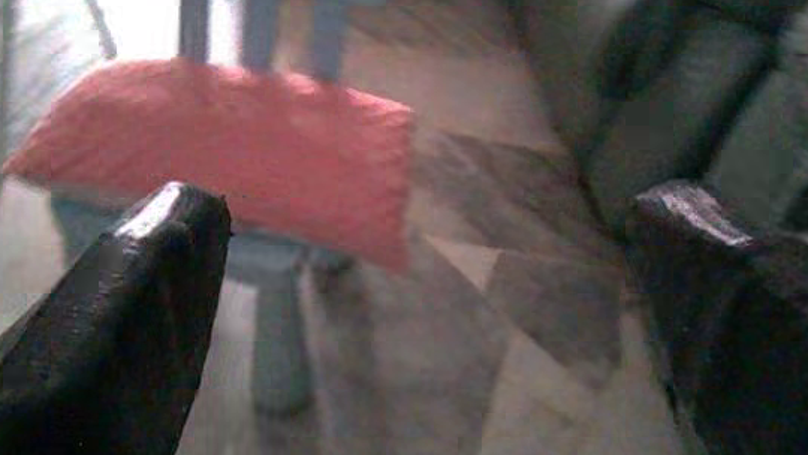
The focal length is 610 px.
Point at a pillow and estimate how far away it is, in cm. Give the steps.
Pixel: (304, 154)
Opposite edges: (55, 105), (409, 186)
Apparent span = sqrt((409 - 55)^2 + (186 - 105)^2) = 363 px
True span ≈ 41.0 cm
Distance from the camera = focal length * true span / apparent span = 610 * 41.0 / 363 = 68.9 cm
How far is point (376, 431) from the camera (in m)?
0.842
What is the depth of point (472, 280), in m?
1.037
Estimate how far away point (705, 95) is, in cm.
84.3
